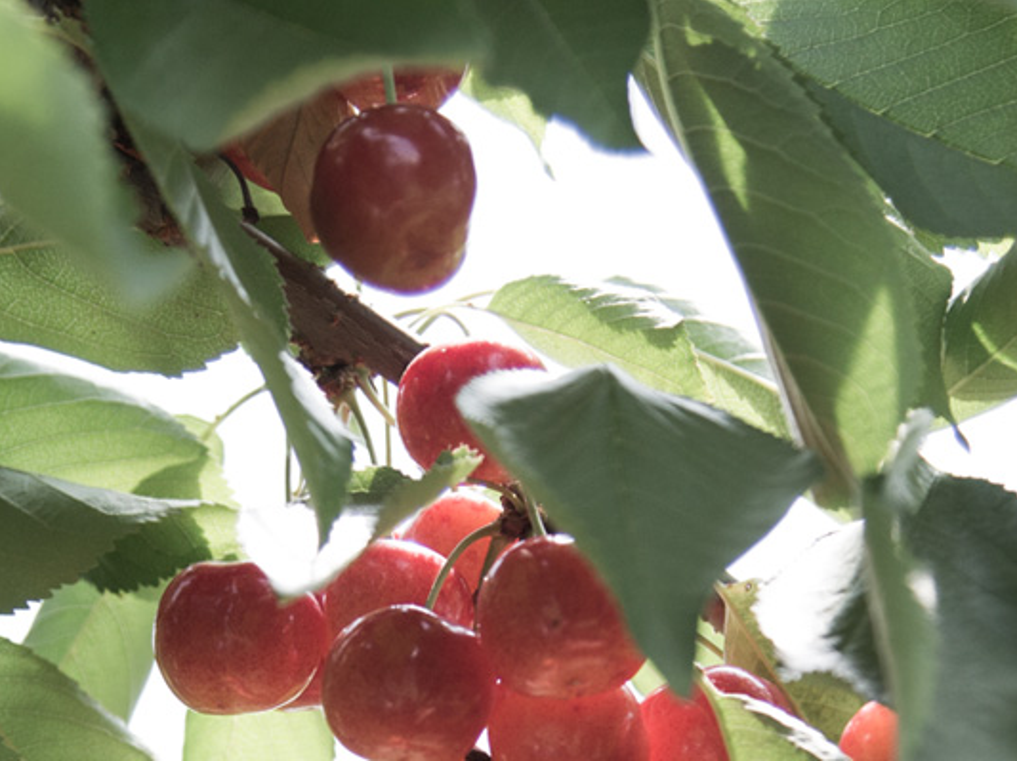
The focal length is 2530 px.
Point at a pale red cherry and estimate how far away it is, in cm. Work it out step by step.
Location: (235, 637)
Edges: (153, 620), (319, 658)
Apparent size = √((319 − 153)² + (658 − 620)²) = 170 px
Actual size ≈ 2.1 cm
Depth = focal length × actual size / apparent size = 2530 × 2.1 / 170 = 31.3 cm
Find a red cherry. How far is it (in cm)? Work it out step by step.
Location: (395, 199)
Edges: (388, 107), (405, 292)
Apparent size = √((405 − 388)² + (292 − 107)²) = 186 px
Actual size ≈ 2.0 cm
Depth = focal length × actual size / apparent size = 2530 × 2.0 / 186 = 27.2 cm
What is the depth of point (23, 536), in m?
0.328
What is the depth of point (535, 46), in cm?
22.0
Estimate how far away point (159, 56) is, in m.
0.212
